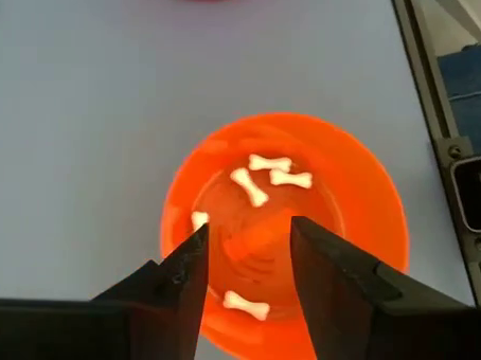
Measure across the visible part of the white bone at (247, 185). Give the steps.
Real size: about 2.5 cm
Endpoints: (235, 170), (263, 204)
Size in pixels = sqrt((263 - 235)^2 + (204 - 170)^2) = 44 px
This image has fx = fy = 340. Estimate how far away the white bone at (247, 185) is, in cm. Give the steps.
Depth = focal length * real size / size in pixels = 340 * 2.5 / 44 = 19.3 cm
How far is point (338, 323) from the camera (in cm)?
7.1
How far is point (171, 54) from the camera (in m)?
0.219
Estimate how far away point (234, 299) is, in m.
0.187
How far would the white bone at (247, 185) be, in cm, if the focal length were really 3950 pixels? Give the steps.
Depth = focal length * real size / size in pixels = 3950 * 2.5 / 44 = 224.4 cm
